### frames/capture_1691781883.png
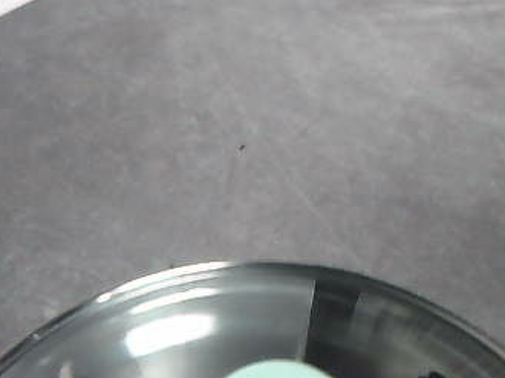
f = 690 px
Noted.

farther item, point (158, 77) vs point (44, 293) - point (158, 77)
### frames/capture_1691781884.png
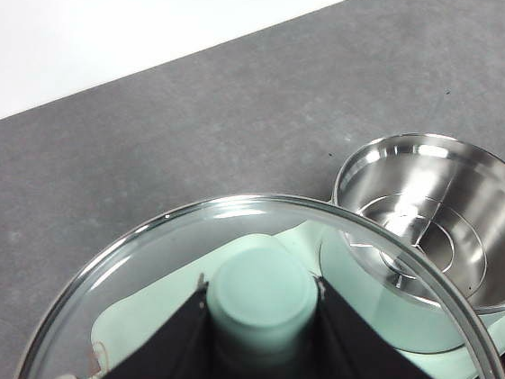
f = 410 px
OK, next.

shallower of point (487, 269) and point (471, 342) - point (471, 342)
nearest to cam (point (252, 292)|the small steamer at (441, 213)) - point (252, 292)
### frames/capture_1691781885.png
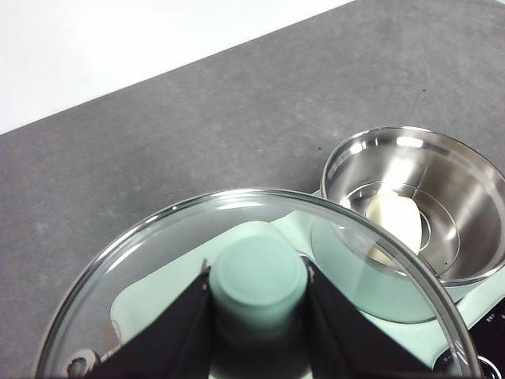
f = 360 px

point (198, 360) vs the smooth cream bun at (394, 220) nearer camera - point (198, 360)
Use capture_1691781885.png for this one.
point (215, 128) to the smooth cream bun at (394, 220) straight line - 321 millimetres
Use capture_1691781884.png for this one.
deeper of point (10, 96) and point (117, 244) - point (10, 96)
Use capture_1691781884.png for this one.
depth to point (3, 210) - 467 millimetres
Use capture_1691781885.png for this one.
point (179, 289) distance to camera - 174 millimetres
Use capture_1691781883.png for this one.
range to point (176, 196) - 453 millimetres
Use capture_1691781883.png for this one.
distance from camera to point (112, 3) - 666 millimetres
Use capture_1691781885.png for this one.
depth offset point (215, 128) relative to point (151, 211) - 89 millimetres
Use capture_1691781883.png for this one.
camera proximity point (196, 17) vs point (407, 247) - point (407, 247)
